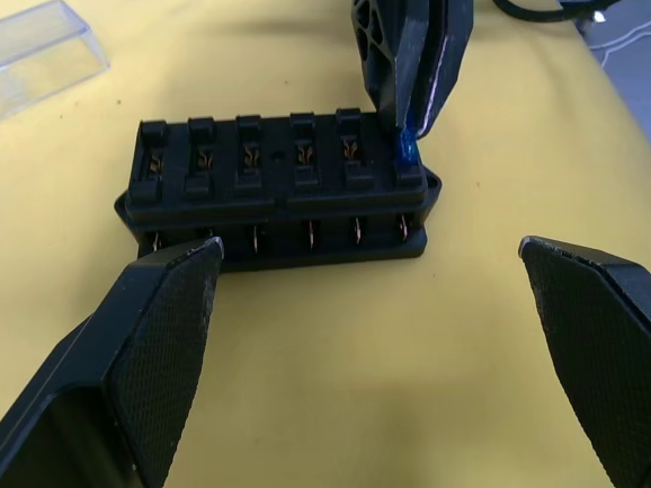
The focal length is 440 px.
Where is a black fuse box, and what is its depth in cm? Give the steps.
Location: (301, 189)
Endpoints: (117, 201), (439, 181)
Apparent size = sqrt((439 - 117)^2 + (201 - 181)^2) = 323 px
Real size: about 10.0 cm
Depth = focal length * real size / apparent size = 440 * 10.0 / 323 = 13.6 cm
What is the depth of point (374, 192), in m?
0.13
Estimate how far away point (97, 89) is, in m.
0.18
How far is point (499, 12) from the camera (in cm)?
22.2
